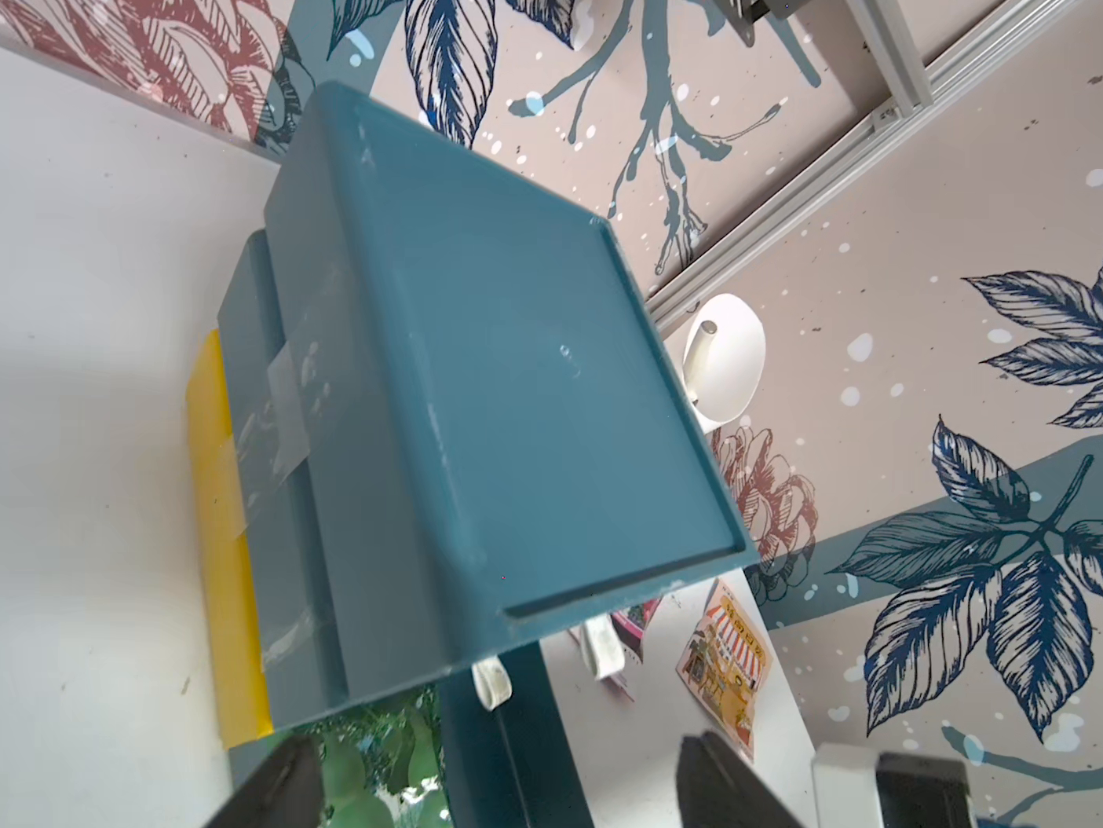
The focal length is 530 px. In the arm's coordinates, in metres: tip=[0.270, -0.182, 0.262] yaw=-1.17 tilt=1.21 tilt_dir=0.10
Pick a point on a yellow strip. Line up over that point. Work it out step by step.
Yellow strip: at (210, 433)
Going straight down, the gripper lands at: (178, 826)
Gap right in the image ≈ -0.051 m (measured in the arm's xy plane; from this camera angle, the point appears right of the landing spot)
Gap up in the image ≈ 0.164 m
Image right, in the arm's axes = (cos(yaw), sin(yaw)) = (cos(-1.17), sin(-1.17)) = (0.390, -0.921)
Image up, in the arm's axes = (-sin(yaw), cos(yaw)) = (0.921, 0.390)
Move = gap right * image right + gap up * image up = -0.051 * (0.390, -0.921) + 0.164 * (0.921, 0.390) = (0.131, 0.111) m
Goal = tip + move = (0.270, -0.182) + (0.131, 0.111) = (0.401, -0.071) m
Length of the move = sqrt(0.131^2 + 0.111^2) = 0.172 m
Already lined up (within 0.02 m)? 0.172 >= 0.02, so no
